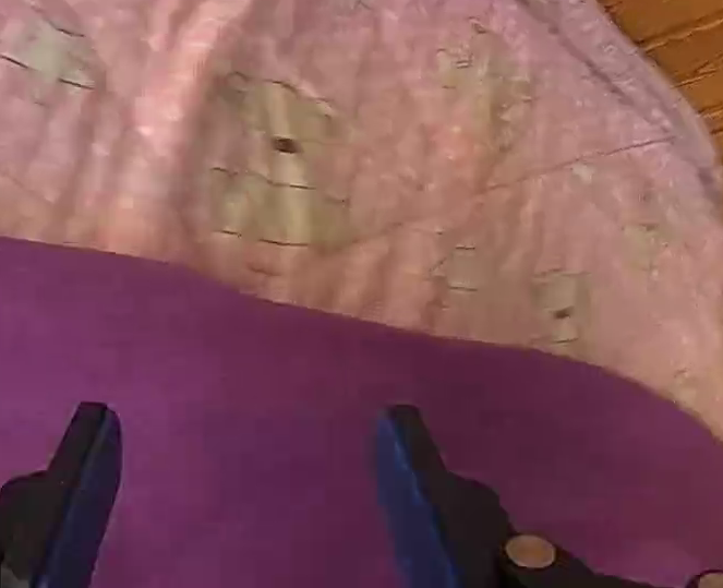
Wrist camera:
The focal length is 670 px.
distance camera the spot at <49, 276>
Answer: ~132 mm
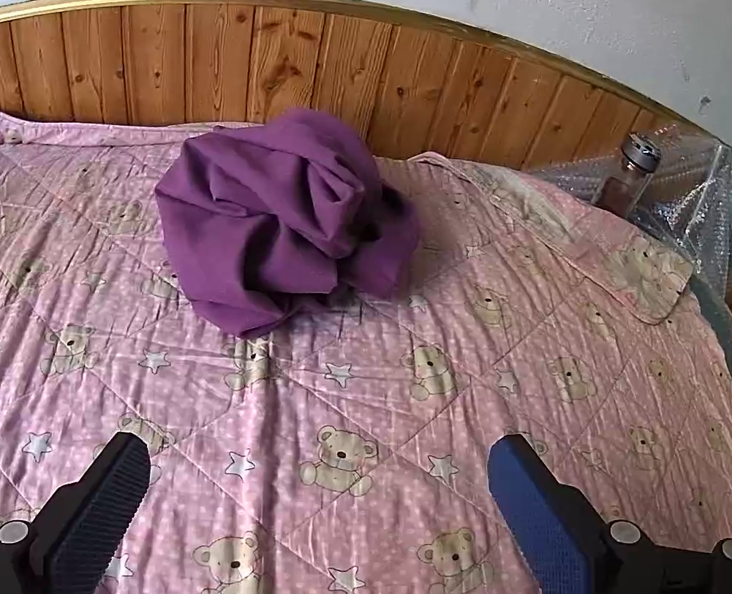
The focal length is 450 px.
distance camera the spot at <309, 162>
Answer: ~405 mm
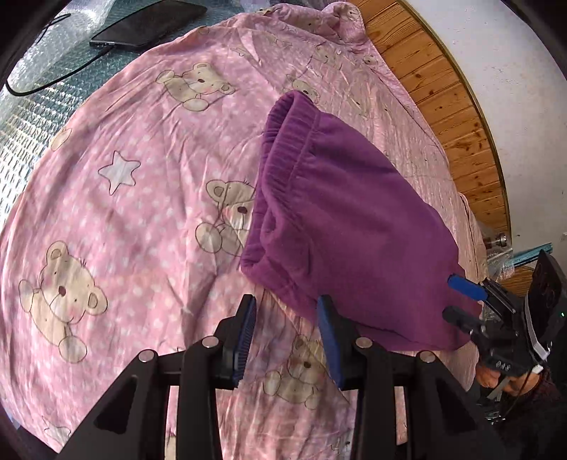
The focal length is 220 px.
distance camera the spot at <364, 316>
Answer: ~178 mm
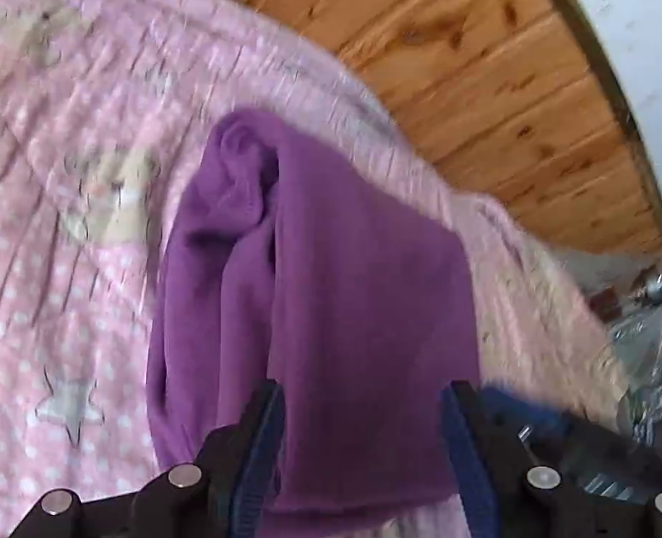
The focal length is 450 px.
distance camera the spot at <143, 78>
Answer: ~195 mm
